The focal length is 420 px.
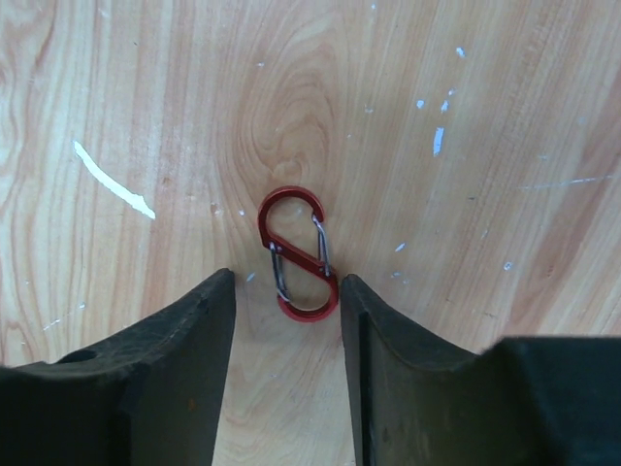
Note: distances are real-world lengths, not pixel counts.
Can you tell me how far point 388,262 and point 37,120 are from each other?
125 millimetres

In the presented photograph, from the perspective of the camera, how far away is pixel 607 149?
0.442 ft

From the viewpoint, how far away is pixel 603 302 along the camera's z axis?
15.7 cm

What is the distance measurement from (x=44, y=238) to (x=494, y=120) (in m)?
0.157

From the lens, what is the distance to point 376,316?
99 millimetres

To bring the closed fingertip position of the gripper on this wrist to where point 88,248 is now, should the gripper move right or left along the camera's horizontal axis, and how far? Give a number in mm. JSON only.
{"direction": "left", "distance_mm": 70}

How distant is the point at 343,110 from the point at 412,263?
0.059 meters

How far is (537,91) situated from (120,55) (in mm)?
126

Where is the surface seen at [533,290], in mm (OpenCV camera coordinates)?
(83, 21, 155)

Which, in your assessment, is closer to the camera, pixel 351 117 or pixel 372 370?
pixel 372 370

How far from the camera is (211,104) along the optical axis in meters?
0.128

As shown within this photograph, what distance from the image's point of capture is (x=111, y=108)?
0.127 m

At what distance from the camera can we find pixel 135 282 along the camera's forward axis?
5.96 inches

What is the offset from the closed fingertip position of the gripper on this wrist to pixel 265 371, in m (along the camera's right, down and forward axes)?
(-0.010, 0.039, 0.019)

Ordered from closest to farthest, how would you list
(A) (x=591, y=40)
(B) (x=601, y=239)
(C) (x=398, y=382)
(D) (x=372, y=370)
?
(C) (x=398, y=382)
(D) (x=372, y=370)
(A) (x=591, y=40)
(B) (x=601, y=239)

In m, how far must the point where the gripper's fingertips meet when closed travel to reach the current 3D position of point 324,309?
0.019

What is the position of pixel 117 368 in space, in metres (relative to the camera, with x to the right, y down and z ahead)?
(-0.031, 0.022, 0.065)

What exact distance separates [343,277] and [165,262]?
6.4cm

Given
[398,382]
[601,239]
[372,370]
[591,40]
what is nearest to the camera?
[398,382]

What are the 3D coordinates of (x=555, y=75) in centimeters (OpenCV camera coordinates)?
(7.4, -4.8, 12.6)

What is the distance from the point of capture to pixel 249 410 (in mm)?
176

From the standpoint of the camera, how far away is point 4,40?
0.120m

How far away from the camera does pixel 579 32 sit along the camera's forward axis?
121 millimetres

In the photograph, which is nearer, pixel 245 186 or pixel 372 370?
pixel 372 370

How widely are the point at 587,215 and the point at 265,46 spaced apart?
0.397 feet

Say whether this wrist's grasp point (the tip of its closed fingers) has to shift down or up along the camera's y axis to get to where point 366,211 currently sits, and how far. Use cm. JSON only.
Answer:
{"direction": "up", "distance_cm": 2.5}

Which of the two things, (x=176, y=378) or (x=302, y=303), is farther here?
(x=302, y=303)
